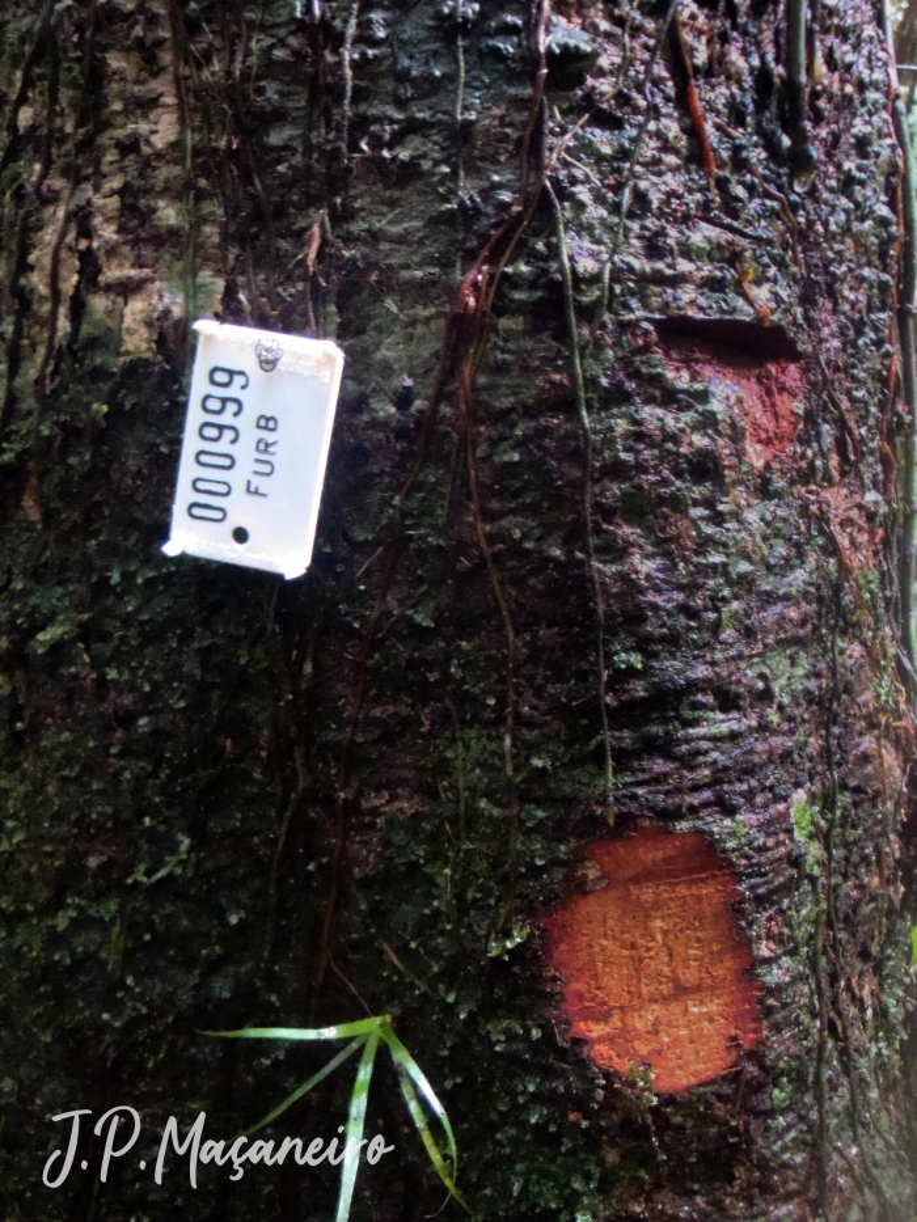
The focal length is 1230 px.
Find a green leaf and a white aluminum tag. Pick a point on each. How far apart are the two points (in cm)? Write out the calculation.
Green leaf: at (307, 1031), depth ≈ 28.4 cm
White aluminum tag: at (254, 448), depth ≈ 27.8 cm
Difference across the image ≈ 13.4 cm
Depth difference = 28.4 - 27.8 = 0.6 cm
Total distance = sqrt(difference across the image^2 + depth difference^2) = sqrt(13.4^2 + 0.6^2) = 13.4 cm
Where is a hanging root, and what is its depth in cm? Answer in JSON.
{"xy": [588, 497], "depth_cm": 28.3}
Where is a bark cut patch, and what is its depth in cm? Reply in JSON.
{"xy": [658, 960], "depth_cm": 28.4}
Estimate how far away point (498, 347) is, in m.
0.283
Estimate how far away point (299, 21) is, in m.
0.283
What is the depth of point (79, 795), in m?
0.292
